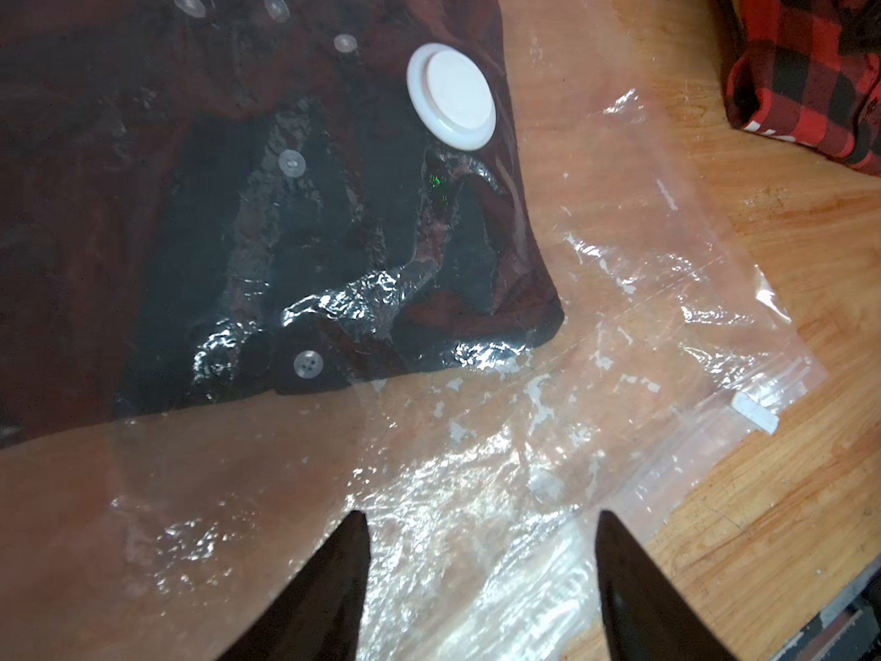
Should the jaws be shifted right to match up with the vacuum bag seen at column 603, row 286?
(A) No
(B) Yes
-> B
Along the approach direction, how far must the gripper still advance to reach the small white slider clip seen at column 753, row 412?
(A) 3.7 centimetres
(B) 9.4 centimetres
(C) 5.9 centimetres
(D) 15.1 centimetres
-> D
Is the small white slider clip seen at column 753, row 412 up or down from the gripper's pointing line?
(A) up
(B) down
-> B
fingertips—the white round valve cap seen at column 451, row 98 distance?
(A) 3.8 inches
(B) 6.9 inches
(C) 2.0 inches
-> B
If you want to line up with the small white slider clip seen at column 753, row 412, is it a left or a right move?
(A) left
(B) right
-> B
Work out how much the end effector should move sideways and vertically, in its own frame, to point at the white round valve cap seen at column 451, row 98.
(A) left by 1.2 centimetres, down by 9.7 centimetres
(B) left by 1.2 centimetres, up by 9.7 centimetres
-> B
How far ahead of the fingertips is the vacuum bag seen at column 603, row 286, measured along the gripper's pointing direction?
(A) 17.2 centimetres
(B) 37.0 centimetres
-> A
